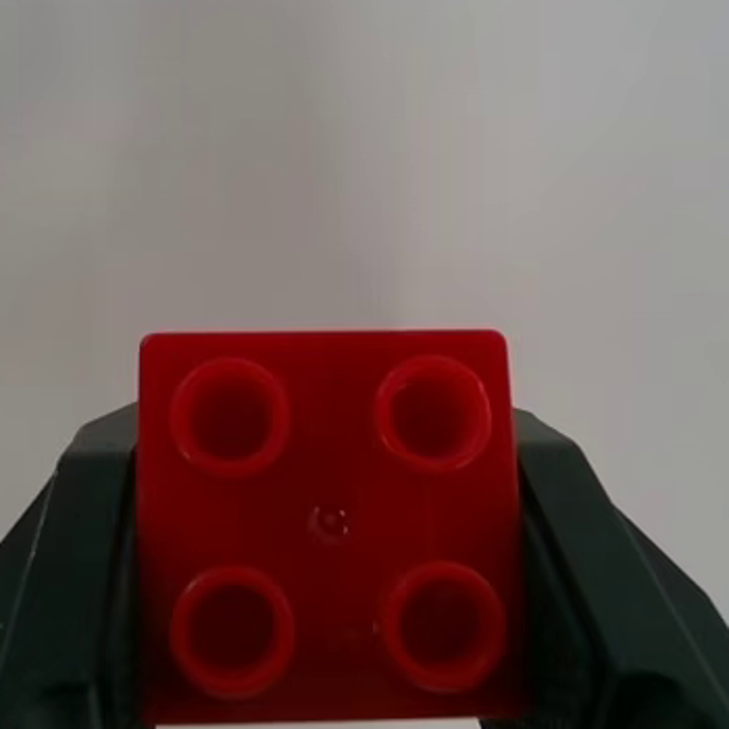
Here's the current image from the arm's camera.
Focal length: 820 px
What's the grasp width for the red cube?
3.2 cm
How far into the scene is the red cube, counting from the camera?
6.9 cm
